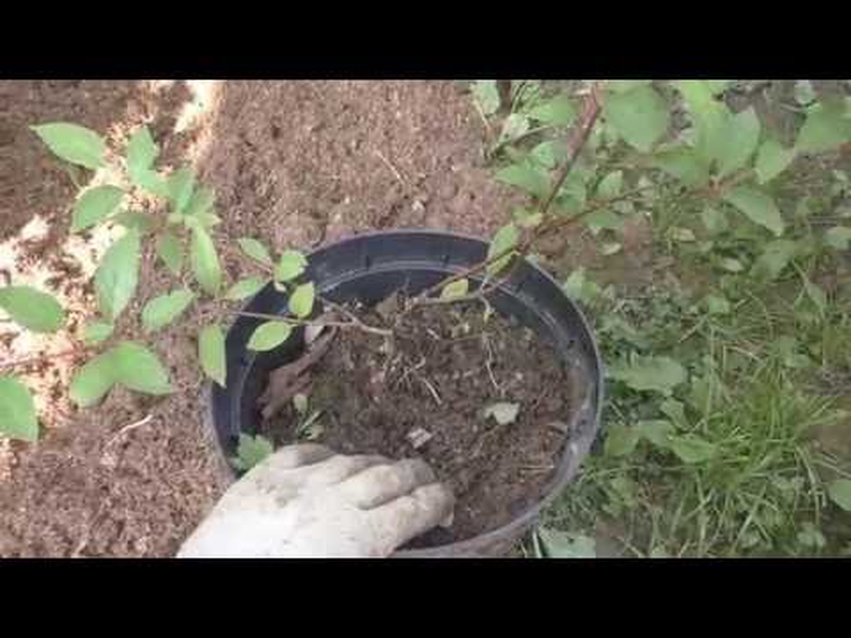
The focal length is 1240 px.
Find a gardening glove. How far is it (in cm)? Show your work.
Location: (323, 507)
Endpoints: (185, 543), (451, 493)
Apparent span = √((451 - 185)² + (543 - 493)²) = 271 px
Real span ≈ 16.5 cm
Depth = focal length × real span / apparent span = 1240 × 16.5 / 271 = 75.5 cm
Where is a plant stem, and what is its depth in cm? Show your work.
Location: (318, 321)
Endpoints: (233, 311), (390, 330)
Apparent span = √((390 - 233)² + (330 - 311)²) = 158 px
Real span ≈ 11.0 cm
Depth = focal length × real span / apparent span = 1240 × 11.0 / 158 = 86.3 cm
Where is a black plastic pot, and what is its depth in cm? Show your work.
Location: (413, 277)
Endpoints: (240, 319), (601, 376)
Apparent span = √((601 - 240)² + (376 - 319)²) = 365 px
Real span ≈ 27.3 cm
Depth = focal length × real span / apparent span = 1240 × 27.3 / 365 = 92.7 cm
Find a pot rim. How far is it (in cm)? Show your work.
Location: (568, 451)
Endpoints: (252, 298), (575, 472)
Apparent span = √((575 - 252)² + (472 - 298)²) = 367 px
Real span ≈ 25.4 cm
Depth = focal length × real span / apparent span = 1240 × 25.4 / 367 = 85.8 cm
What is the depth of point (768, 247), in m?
1.035
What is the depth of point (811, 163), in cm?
110.5
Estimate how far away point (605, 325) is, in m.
1.004
